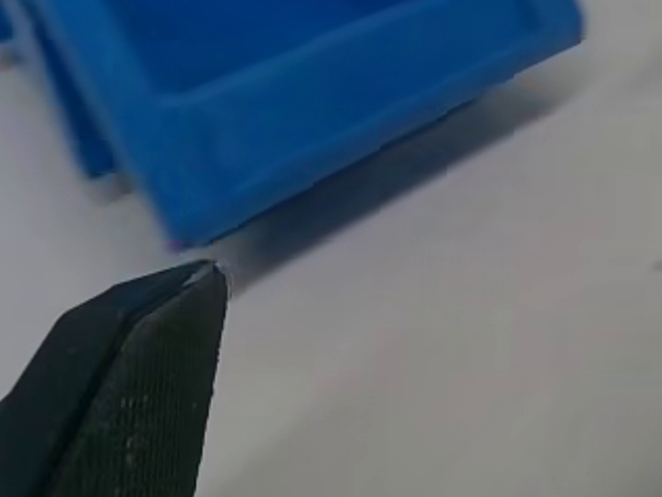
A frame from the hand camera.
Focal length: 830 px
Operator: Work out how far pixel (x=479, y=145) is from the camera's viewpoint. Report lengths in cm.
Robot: It's roughly 21.7 centimetres from the lens.
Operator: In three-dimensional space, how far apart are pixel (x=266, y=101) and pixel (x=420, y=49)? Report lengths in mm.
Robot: 39 millimetres or so.
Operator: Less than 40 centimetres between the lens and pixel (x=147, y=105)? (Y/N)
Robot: Y.
